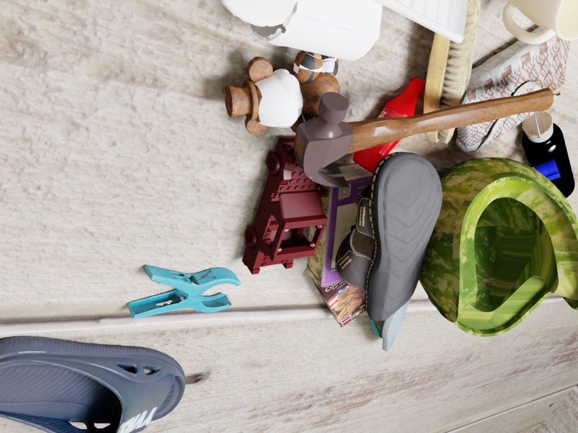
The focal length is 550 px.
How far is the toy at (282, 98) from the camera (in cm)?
51.5
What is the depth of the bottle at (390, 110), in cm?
63.5
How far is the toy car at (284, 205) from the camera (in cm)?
61.7
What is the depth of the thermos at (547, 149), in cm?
87.6
